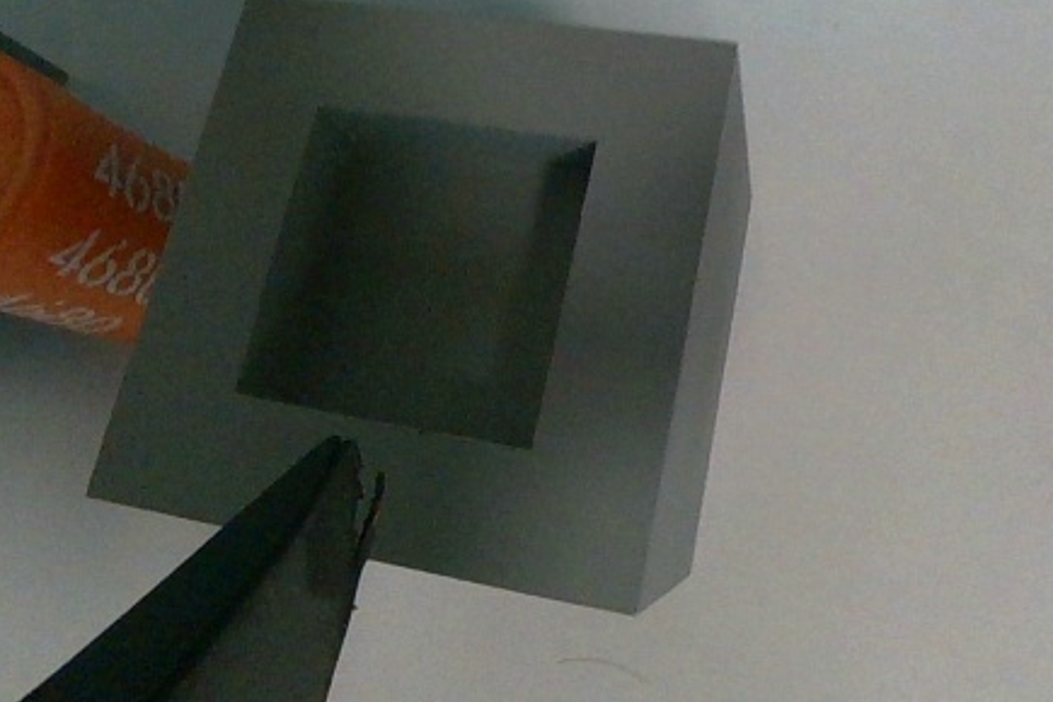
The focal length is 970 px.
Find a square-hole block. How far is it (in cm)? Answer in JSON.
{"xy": [669, 243], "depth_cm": 15.3}
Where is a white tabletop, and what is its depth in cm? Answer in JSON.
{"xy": [1020, 170], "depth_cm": 23.1}
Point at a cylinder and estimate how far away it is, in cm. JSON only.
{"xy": [3, 206], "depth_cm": 16.9}
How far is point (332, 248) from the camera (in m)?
0.177
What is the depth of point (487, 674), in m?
0.215
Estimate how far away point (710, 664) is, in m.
0.210
